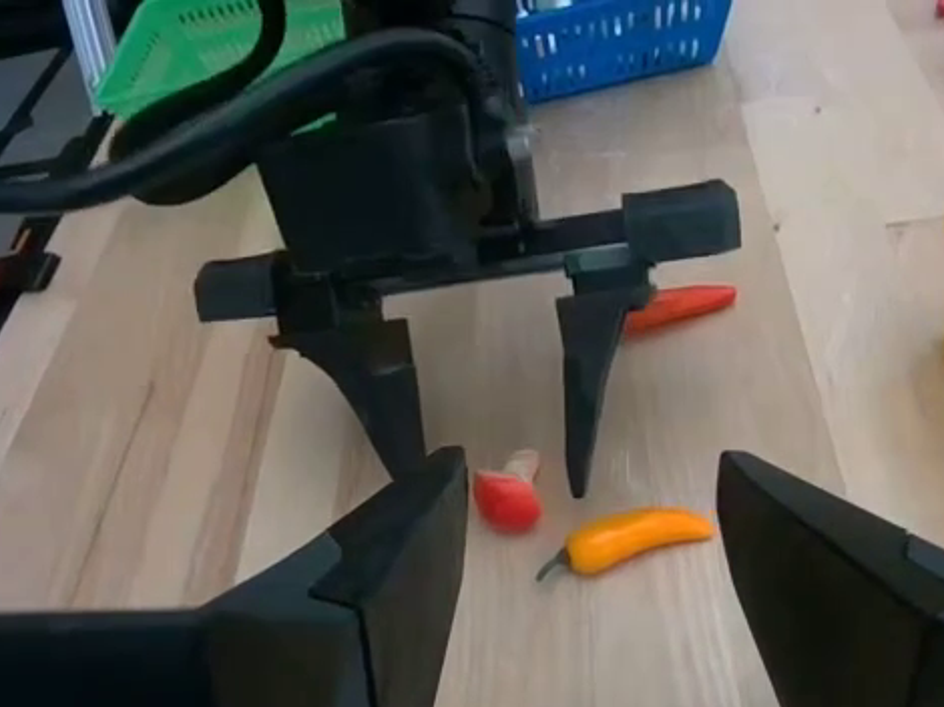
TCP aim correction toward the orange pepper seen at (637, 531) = right by 1.0 inches and down by 3.0 inches
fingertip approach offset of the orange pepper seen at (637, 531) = 3.7 inches
